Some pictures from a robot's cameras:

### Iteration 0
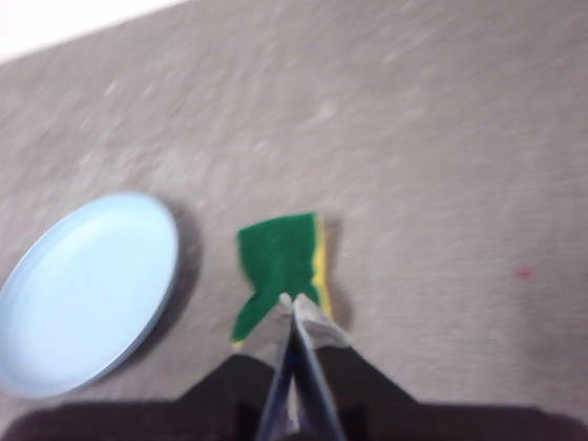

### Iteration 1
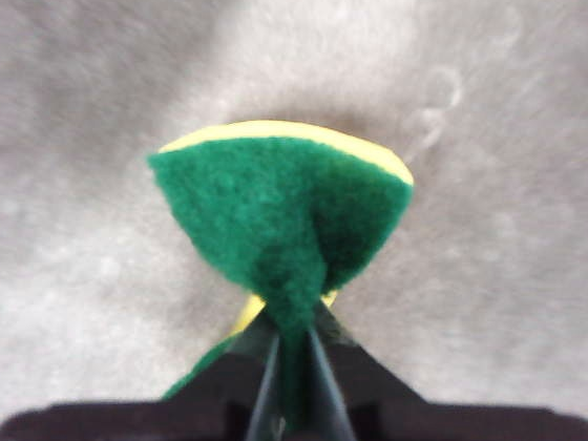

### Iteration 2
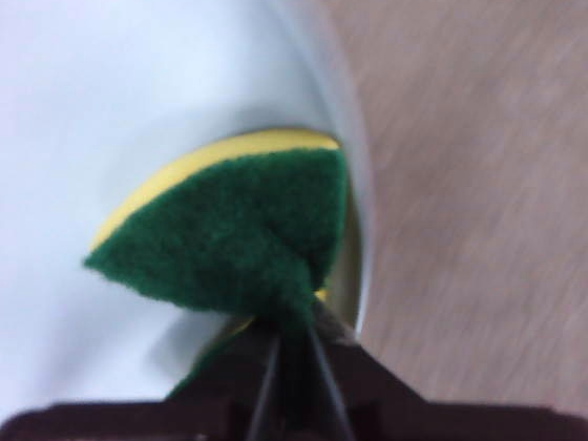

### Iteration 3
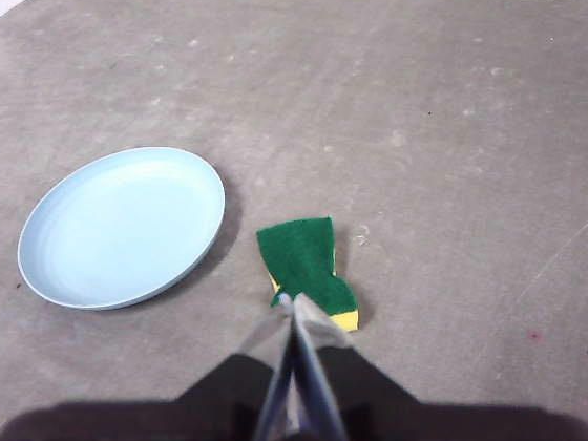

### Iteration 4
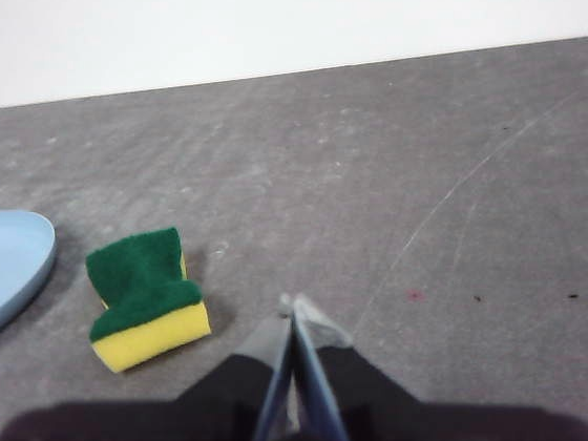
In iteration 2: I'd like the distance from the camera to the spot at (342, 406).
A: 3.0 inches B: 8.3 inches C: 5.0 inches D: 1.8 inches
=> A: 3.0 inches
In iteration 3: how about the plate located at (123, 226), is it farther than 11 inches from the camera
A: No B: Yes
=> B: Yes
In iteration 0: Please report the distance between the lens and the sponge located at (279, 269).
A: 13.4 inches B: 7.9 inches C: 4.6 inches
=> A: 13.4 inches
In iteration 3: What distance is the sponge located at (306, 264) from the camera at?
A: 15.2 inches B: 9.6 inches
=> A: 15.2 inches
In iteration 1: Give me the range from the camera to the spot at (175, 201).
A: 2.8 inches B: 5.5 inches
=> B: 5.5 inches
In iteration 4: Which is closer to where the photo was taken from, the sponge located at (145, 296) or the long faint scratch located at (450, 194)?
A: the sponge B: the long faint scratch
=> A: the sponge
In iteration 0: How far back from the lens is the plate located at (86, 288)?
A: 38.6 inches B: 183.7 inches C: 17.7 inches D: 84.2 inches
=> C: 17.7 inches
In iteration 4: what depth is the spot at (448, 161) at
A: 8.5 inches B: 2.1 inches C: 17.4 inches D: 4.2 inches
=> C: 17.4 inches
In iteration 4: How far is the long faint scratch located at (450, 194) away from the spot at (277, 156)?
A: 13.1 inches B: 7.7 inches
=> B: 7.7 inches
